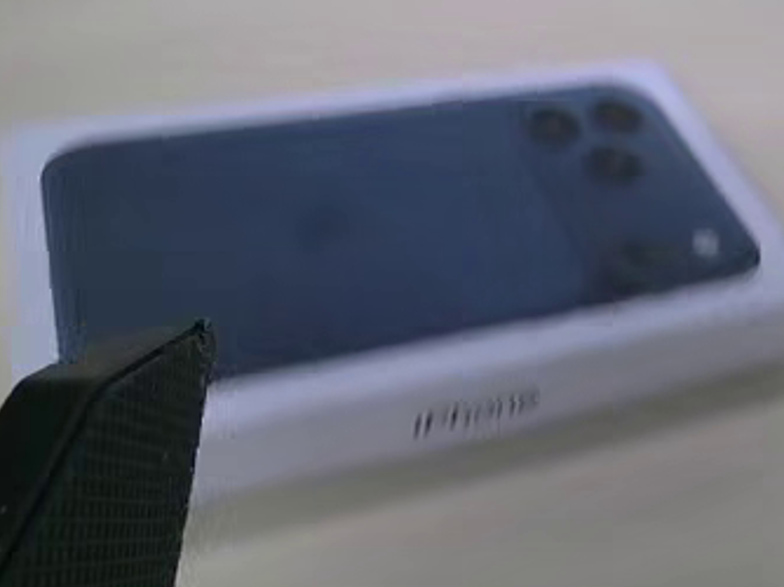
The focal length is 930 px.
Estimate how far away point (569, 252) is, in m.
0.215
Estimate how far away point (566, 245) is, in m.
0.217
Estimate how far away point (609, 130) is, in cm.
24.8
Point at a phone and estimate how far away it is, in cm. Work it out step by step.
Pixel: (564, 177)
Edges: (49, 274), (717, 188)
Apparent size = √((717 − 49)² + (274 − 188)²) = 674 px
Physical size ≈ 15.8 cm
Distance = focal length × physical size / apparent size = 930 × 15.8 / 674 = 21.8 cm
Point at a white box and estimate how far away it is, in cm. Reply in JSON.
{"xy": [423, 395], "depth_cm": 18.8}
